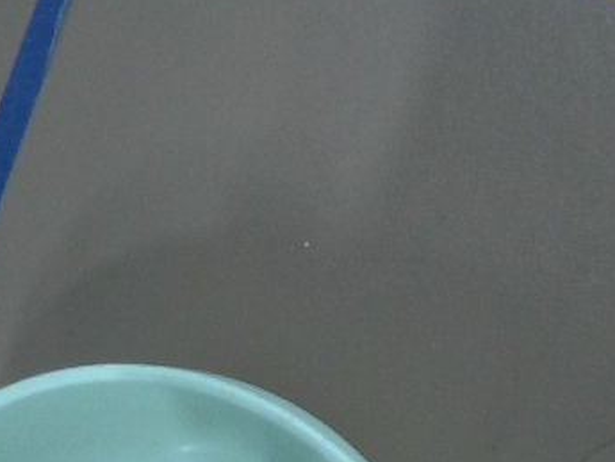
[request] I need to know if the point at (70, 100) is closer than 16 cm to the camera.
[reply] no
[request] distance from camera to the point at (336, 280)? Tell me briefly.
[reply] Estimated at 20.0 cm.
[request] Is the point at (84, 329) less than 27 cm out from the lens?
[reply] yes
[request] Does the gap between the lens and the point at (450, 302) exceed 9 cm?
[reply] yes
